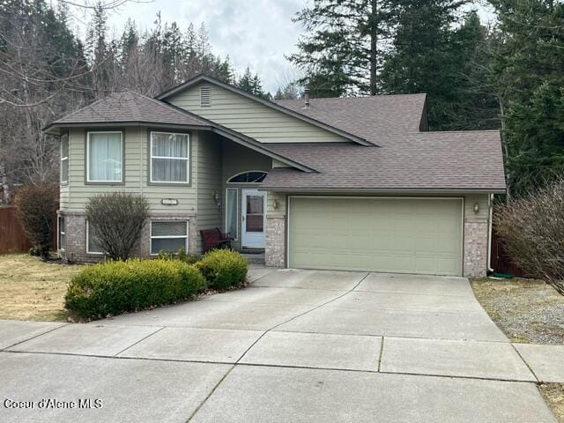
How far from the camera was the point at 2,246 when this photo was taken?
19.2 meters

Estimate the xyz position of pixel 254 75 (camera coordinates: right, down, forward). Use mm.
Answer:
(-2828, -13870, 54344)

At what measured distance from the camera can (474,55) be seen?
3162cm

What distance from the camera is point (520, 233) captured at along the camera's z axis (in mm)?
9422

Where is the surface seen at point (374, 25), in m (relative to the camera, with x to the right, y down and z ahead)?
(5.48, -11.08, 31.72)

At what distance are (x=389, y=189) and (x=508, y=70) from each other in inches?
488

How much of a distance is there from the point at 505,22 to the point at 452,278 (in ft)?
50.1

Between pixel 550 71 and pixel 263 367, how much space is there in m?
21.2

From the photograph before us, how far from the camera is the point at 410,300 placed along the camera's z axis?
10.6m

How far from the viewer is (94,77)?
745 inches

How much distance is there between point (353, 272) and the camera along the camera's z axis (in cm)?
1462

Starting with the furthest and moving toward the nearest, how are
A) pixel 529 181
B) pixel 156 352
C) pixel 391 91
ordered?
pixel 391 91, pixel 529 181, pixel 156 352

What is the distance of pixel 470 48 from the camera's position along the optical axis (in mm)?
31875

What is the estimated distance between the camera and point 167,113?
1593 centimetres

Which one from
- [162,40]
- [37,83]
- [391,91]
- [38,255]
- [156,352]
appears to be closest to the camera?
[156,352]

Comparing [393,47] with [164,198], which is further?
[393,47]

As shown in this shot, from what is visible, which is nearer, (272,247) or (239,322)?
(239,322)

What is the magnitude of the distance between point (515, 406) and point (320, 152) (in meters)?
12.4

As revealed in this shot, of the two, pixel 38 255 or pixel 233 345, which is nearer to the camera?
pixel 233 345

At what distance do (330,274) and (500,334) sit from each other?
6.95 meters

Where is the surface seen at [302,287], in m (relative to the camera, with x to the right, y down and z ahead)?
(0.47, 1.72, 12.05)

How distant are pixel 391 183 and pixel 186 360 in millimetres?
9183

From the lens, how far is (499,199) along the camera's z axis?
2398 centimetres
